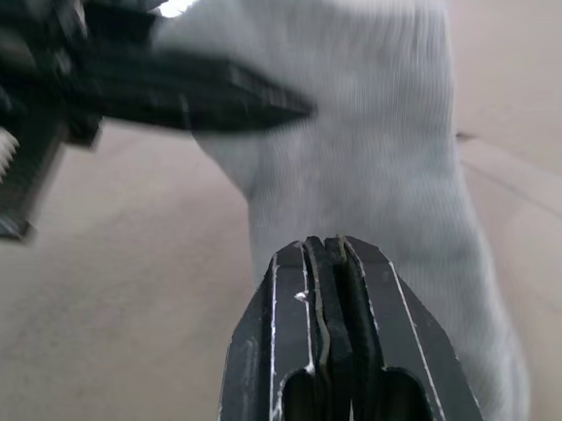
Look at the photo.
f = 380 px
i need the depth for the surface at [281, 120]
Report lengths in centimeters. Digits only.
12.8
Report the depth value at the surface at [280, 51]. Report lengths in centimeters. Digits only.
12.6
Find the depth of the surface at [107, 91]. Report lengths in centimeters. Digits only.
12.3
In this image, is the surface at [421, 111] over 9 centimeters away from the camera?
yes
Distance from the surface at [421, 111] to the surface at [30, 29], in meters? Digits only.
0.120
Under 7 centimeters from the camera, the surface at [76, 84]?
no
